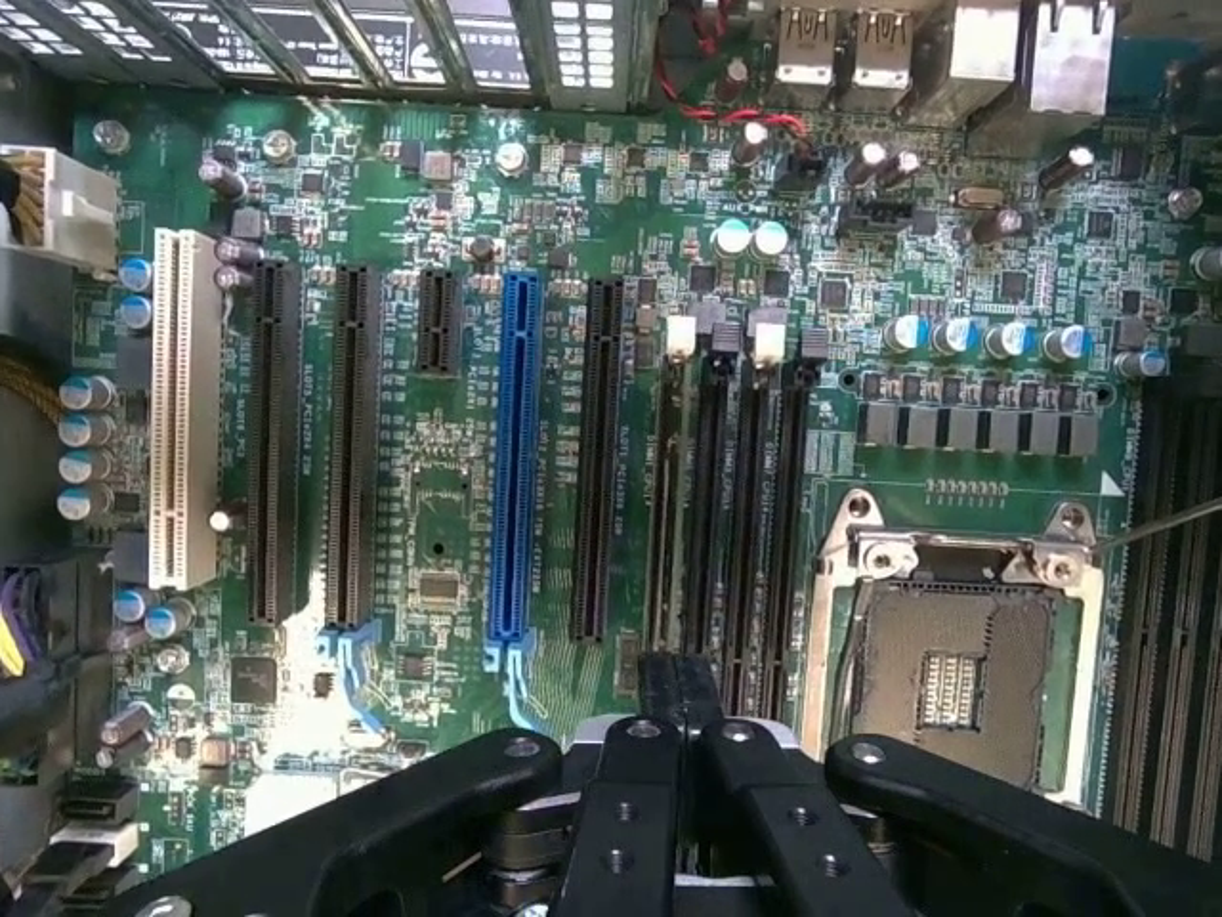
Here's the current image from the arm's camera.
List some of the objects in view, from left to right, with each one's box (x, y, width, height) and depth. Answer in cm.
- silver cylindrical capacitor: [57, 449, 58, 36]; 18.2 cm
- silver cylindrical capacitor: [57, 413, 59, 34]; 18.1 cm
- silver cylindrical capacitor: [57, 481, 58, 41]; 18.2 cm
- silver cylindrical capacitor: [59, 374, 57, 37]; 18.1 cm
- silver cylindrical capacitor: [95, 734, 58, 36]; 18.3 cm
- silver cylindrical capacitor: [99, 701, 56, 46]; 19.1 cm
- silver cylindrical capacitor: [143, 596, 52, 44]; 18.6 cm
- white PCI slot: [149, 229, 74, 361]; 17.6 cm
- silver cylindrical capacitor: [199, 159, 49, 42]; 17.8 cm
- black PCIe slot: [246, 262, 56, 363]; 17.8 cm
- black PCIe slot: [325, 266, 57, 361]; 18.0 cm
- black RAM slot: [416, 267, 48, 109]; 18.1 cm
- blue PCIe slot: [487, 271, 53, 373]; 18.3 cm
- black PCIe slot: [569, 277, 55, 363]; 18.1 cm
- black PCIe slot: [722, 361, 49, 353]; 19.0 cm
- silver cylindrical capacitor: [731, 122, 38, 44]; 17.5 cm
- silver cylindrical capacitor: [970, 208, 53, 37]; 17.9 cm
- silver cylindrical capacitor: [983, 321, 44, 38]; 18.2 cm
- silver cylindrical capacitor: [1037, 145, 59, 48]; 17.7 cm
- silver cylindrical capacitor: [1041, 325, 49, 38]; 18.3 cm

